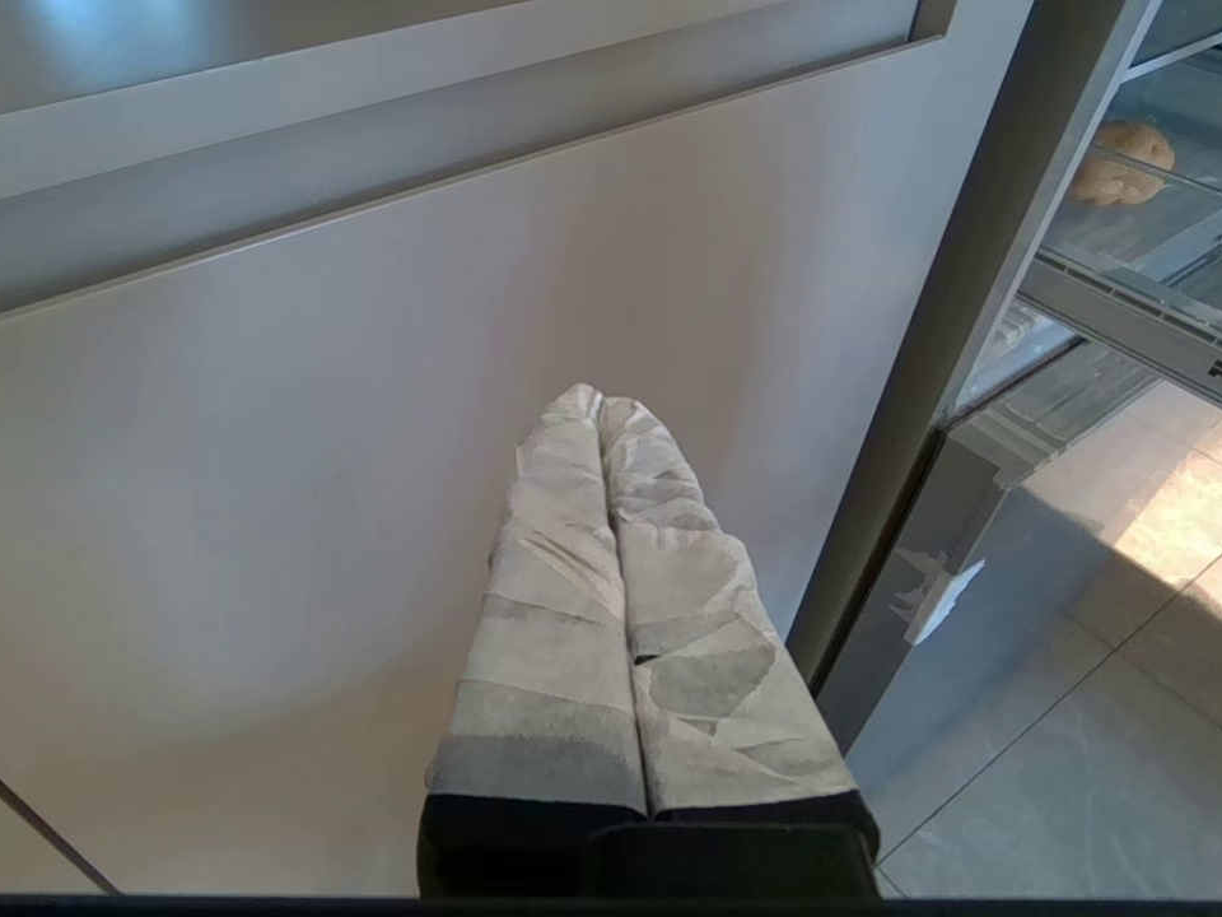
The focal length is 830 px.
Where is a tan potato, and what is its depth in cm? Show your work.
Location: (1110, 182)
Edges: (1109, 204), (1146, 124)
Size in the image = √((1146 − 1109)² + (204 − 124)²) = 88 px
Physical size ≈ 6.7 cm
Depth = focal length × physical size / size in the image = 830 × 6.7 / 88 = 63.2 cm
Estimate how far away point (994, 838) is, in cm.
116.4
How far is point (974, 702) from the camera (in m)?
1.271
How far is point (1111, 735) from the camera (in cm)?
127.7
